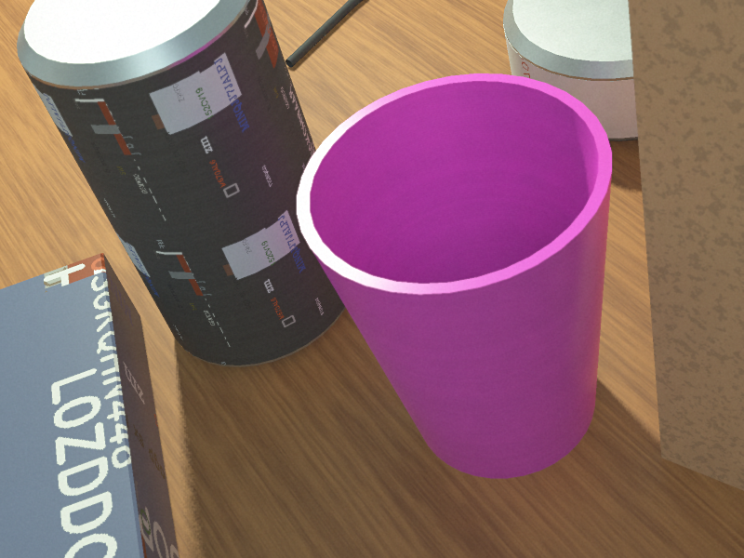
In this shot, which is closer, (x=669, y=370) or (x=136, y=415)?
(x=669, y=370)

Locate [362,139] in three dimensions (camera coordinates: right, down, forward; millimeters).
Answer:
(-3, -36, 288)

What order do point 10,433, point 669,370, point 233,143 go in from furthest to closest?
1. point 10,433
2. point 233,143
3. point 669,370

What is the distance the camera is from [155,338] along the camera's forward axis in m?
0.379

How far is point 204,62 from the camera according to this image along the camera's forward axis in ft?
0.913

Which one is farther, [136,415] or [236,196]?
[136,415]

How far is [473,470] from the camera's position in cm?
31.0

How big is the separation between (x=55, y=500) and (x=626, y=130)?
0.725 ft

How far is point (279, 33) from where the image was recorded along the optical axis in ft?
1.600

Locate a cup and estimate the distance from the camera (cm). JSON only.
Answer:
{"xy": [464, 217], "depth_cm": 31.3}

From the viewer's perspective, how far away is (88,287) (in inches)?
13.87

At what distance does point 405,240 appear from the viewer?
311 millimetres

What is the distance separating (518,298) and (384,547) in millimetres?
96

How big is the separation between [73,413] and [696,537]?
6.84 inches

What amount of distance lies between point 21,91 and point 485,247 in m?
0.275

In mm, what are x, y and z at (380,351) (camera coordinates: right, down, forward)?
(2, 18, 276)

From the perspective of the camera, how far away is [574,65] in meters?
0.373

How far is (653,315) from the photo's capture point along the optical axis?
26.1 centimetres
